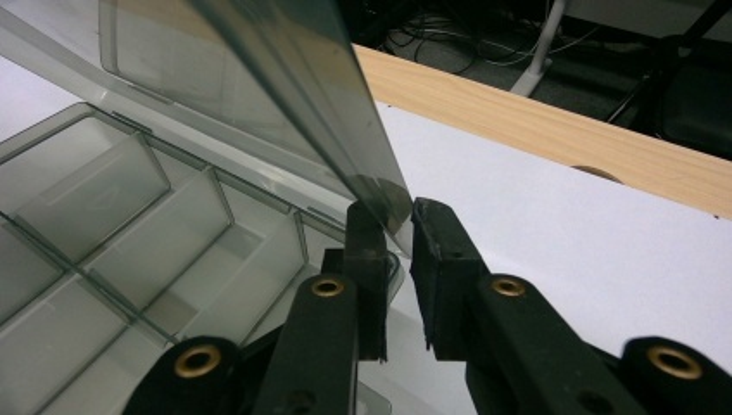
Let me know the depth of the point at 23,300. In centimetres, please.
around 16.7 cm
So how far away from us is the point at 254,244 in this picture in centimetres?
around 19.2 cm
How far away from the viewer does the point at 724,153 sit in centimetres?
around 61.1 cm
Where along the depth axis is the point at 285,384, counting from the camera in centimetres?
around 4.8 cm
